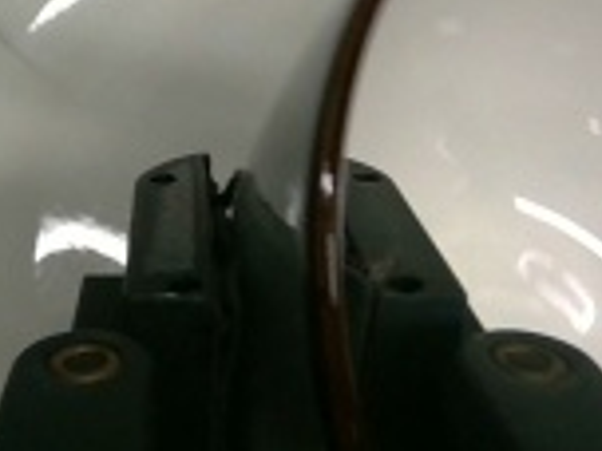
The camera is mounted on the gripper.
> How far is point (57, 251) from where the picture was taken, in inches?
4.8 inches
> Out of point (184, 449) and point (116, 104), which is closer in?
point (184, 449)
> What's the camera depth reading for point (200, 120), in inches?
5.6 inches
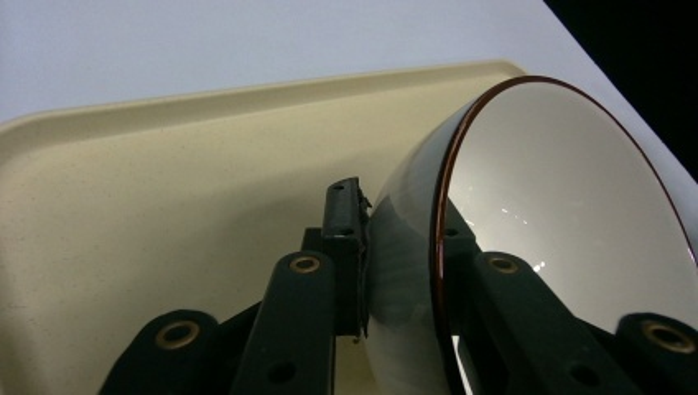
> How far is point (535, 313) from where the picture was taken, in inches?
2.3 inches
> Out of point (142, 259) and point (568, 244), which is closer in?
point (142, 259)
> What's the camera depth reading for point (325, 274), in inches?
2.8 inches
